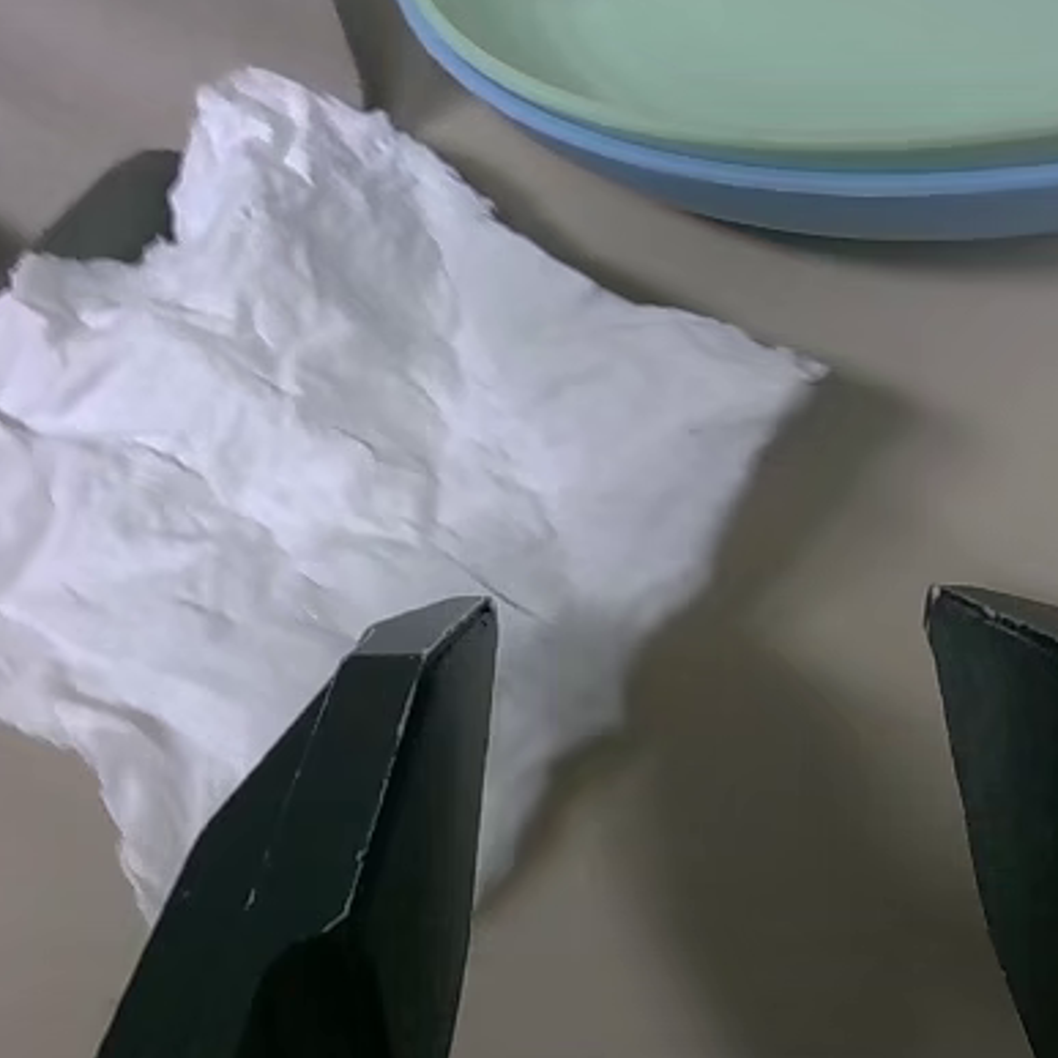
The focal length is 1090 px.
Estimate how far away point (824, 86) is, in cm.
16.3
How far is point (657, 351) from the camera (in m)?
0.132
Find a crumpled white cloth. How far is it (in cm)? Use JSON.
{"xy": [302, 490], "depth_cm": 13.7}
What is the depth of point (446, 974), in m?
0.078
